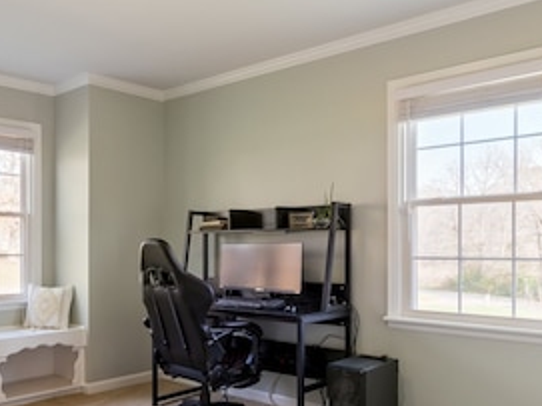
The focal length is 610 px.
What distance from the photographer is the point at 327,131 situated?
4160 millimetres

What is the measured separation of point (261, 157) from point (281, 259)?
0.80 meters

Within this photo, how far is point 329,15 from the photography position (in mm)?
3647

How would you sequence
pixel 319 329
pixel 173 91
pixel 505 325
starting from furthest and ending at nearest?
pixel 173 91 → pixel 319 329 → pixel 505 325

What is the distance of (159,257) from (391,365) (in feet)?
4.80

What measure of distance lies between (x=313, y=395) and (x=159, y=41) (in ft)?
8.26

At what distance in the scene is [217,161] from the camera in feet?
15.6

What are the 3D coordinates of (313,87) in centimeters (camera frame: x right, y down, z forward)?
(25, -77, 424)

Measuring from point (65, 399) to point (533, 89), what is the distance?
11.5 ft

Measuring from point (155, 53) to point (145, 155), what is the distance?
1065 millimetres

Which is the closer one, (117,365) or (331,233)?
(331,233)

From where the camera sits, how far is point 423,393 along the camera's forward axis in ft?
12.1

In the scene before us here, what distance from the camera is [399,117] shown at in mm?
3859

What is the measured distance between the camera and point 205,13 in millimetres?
3485

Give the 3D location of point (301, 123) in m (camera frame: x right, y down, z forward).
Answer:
(0.17, -0.54, 4.29)

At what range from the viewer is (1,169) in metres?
4.40

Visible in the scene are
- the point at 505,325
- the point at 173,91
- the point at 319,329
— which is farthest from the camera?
the point at 173,91

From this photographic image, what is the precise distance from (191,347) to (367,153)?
63.8 inches

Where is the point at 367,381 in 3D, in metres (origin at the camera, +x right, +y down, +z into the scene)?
(0.49, 0.96, 3.36)

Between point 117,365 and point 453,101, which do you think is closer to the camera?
point 453,101

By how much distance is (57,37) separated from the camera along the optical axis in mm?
3686

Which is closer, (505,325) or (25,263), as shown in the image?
(505,325)

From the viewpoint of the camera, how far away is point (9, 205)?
4.43 metres
